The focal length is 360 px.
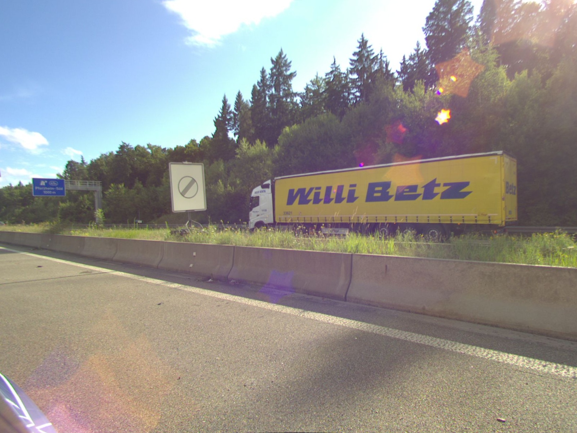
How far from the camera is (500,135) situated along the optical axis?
23697 millimetres

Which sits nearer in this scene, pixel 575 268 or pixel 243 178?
pixel 575 268

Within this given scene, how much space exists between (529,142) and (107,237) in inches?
942

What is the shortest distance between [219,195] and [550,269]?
3997 centimetres

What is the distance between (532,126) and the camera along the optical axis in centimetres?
2176

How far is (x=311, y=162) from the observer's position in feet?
110

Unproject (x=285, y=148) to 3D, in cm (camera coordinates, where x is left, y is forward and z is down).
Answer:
(31, 3719, -685)

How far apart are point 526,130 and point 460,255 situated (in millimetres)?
20402

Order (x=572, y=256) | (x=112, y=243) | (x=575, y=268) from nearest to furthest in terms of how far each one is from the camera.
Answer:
(x=575, y=268)
(x=572, y=256)
(x=112, y=243)

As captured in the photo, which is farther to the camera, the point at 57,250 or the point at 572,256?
the point at 57,250

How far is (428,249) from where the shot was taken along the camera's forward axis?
7.14m

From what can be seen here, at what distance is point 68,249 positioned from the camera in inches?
685

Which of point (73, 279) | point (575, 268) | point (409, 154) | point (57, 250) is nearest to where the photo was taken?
point (575, 268)

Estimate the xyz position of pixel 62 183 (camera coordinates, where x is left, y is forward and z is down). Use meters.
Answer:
(40.13, 65.34, -5.74)

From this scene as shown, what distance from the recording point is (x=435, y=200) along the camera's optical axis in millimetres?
16596

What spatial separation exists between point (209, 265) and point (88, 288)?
109 inches

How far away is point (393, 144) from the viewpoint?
29772 millimetres

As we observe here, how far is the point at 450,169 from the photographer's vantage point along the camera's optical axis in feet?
52.9

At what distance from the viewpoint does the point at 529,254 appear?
5090mm

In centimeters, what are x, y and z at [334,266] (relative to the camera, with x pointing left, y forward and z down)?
(-89, 681, 92)

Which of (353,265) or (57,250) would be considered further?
(57,250)

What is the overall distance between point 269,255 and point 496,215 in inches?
450

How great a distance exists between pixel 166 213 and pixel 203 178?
53.2 m
